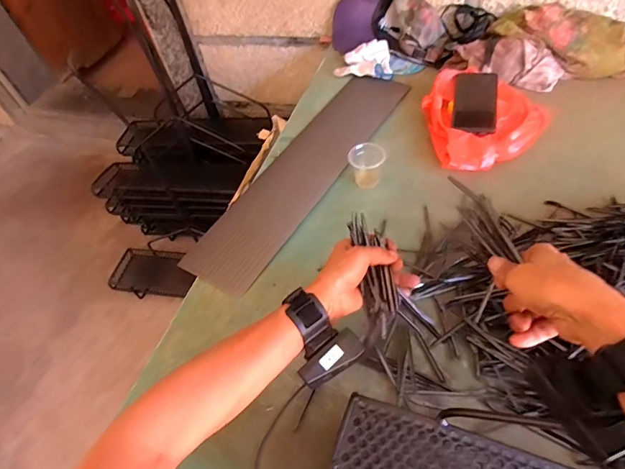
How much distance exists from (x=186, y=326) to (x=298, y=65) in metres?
0.866

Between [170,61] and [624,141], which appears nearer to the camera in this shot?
[624,141]

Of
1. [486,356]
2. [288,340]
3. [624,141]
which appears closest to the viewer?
[288,340]

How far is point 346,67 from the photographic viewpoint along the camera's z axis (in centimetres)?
93.9

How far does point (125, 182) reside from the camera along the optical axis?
4.285 ft

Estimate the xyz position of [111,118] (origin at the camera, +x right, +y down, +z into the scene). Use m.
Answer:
(-0.838, -0.483, 1.667)

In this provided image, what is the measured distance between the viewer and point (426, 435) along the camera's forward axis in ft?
1.292

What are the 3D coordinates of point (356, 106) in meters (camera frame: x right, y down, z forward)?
(0.095, -0.274, 0.862)

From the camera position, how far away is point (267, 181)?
75.2 centimetres

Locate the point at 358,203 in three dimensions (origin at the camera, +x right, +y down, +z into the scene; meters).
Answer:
(0.081, -0.053, 0.702)

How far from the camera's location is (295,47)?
1140mm

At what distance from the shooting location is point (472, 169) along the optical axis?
0.686m

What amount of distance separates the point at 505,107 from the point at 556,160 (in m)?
0.128

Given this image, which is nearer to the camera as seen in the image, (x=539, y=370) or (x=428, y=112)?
(x=539, y=370)

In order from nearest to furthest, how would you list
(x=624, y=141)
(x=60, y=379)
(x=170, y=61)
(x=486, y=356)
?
1. (x=486, y=356)
2. (x=624, y=141)
3. (x=60, y=379)
4. (x=170, y=61)

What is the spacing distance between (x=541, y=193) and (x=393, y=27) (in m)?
0.585

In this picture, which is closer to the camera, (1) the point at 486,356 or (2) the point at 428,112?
(1) the point at 486,356

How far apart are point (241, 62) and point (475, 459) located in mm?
1201

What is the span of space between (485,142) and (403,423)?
1.621 ft

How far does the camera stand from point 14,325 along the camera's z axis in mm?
1276

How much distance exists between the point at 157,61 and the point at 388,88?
2.156 feet

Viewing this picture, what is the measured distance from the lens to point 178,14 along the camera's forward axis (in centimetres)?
117.4

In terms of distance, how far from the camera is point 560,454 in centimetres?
44.6
